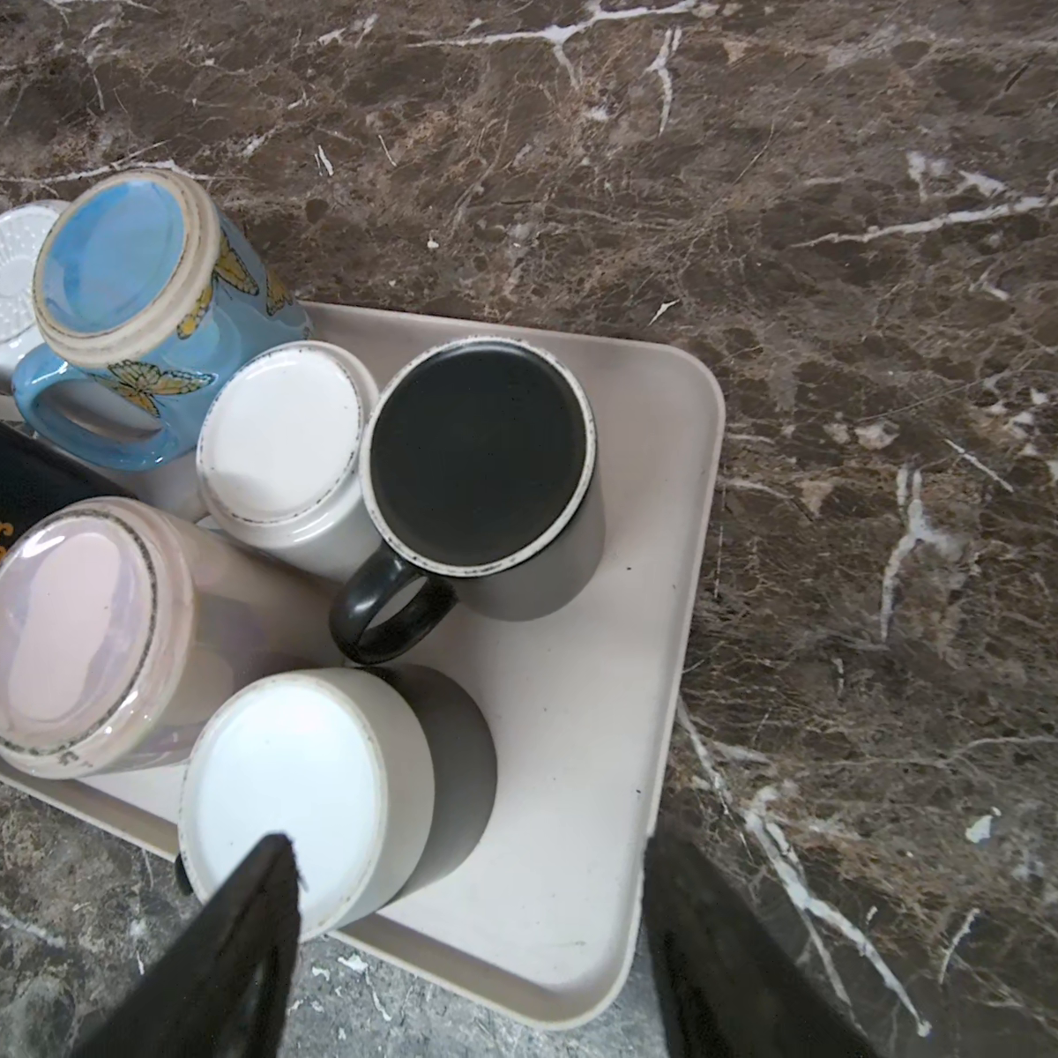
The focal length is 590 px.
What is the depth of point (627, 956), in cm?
21.7
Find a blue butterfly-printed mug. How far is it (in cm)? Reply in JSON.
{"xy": [159, 299], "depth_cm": 21.6}
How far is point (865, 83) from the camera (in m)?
0.30
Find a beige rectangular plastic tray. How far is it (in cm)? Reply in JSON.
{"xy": [523, 931], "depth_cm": 23.8}
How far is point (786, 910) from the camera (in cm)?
22.2
